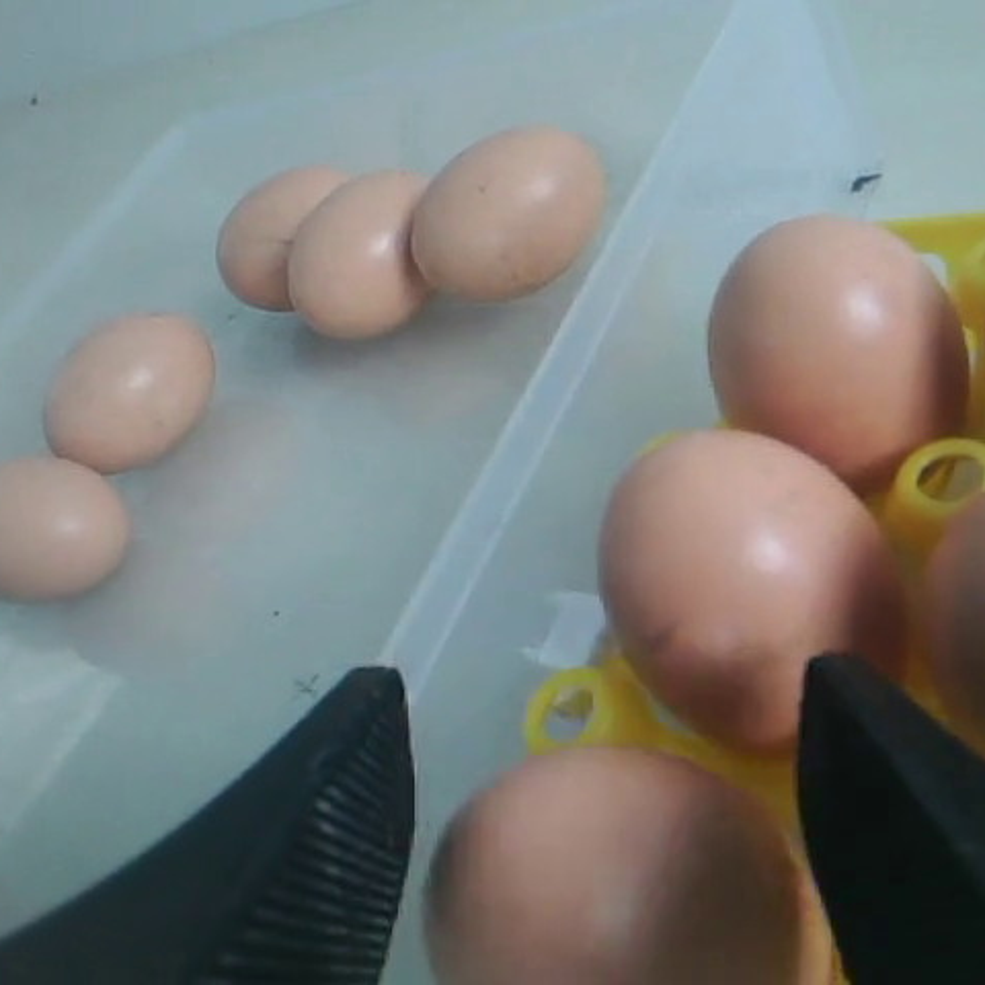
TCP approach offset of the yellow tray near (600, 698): 29 millimeters
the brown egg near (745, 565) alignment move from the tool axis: right: 18 millimeters, up: 17 millimeters
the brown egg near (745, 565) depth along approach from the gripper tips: 12 millimeters
